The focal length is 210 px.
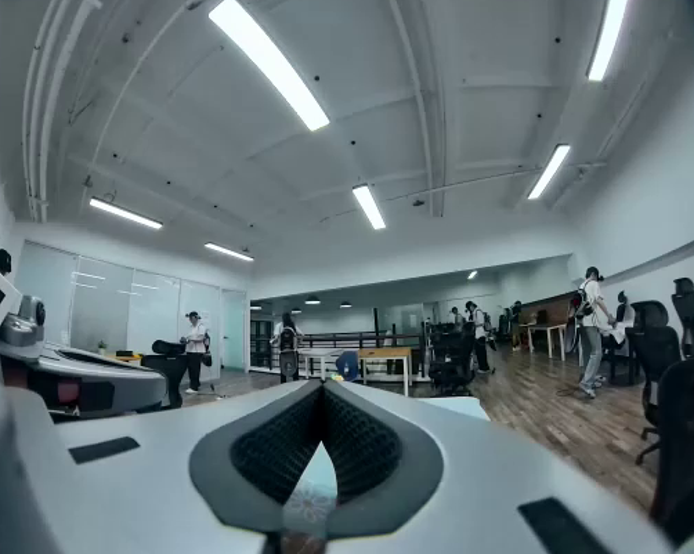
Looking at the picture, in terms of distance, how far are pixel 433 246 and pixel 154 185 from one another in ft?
17.920

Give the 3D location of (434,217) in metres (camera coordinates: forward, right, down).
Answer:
(4.294, 1.900, -1.279)

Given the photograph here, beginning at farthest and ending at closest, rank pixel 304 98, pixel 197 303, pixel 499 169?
pixel 197 303, pixel 499 169, pixel 304 98

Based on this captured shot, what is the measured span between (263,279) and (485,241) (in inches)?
219.47

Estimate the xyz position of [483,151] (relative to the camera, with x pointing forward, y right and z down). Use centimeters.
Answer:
(254.8, 202.2, -183.6)

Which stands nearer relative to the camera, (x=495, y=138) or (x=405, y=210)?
(x=495, y=138)

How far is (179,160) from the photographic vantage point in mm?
2375

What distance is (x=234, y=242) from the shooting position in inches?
200.59

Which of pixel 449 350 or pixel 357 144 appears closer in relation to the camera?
pixel 357 144

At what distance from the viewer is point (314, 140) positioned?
8.241 feet

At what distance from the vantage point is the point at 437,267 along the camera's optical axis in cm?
415.4

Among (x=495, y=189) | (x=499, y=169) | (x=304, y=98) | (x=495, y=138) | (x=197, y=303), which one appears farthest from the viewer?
(x=197, y=303)

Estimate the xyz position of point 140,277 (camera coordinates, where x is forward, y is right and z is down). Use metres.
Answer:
(3.025, -4.087, -0.024)

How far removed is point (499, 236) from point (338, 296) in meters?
4.610

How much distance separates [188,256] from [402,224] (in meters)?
4.979

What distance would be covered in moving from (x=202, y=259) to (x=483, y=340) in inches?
261.70

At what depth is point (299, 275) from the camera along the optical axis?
5251 millimetres

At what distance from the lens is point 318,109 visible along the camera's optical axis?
1386mm

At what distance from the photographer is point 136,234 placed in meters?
3.005

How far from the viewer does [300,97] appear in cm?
125.9

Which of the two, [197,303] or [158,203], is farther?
[197,303]

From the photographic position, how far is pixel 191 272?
4099 millimetres

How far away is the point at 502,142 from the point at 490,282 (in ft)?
14.584
